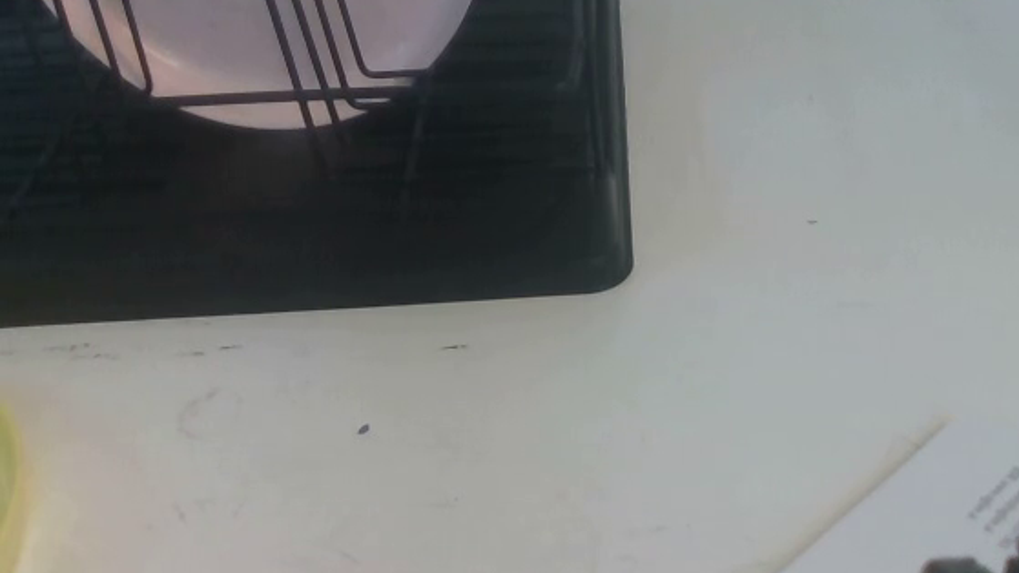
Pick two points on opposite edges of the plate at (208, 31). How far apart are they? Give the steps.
Physical span ≈ 14.4 cm
Opposite edges: (81, 43), (460, 23)
Span in the image = √((460 - 81)² + (43 - 23)²) = 380 px
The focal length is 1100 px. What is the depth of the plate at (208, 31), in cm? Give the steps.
Distance = focal length · physical span / span in the image = 1100 · 14.4 / 380 = 41.7 cm
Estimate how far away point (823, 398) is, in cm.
34.3
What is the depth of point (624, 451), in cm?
32.9
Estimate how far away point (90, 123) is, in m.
0.464
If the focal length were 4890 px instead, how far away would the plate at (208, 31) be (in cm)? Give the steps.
Distance = focal length · physical span / span in the image = 4890 · 14.4 / 380 = 185.3 cm
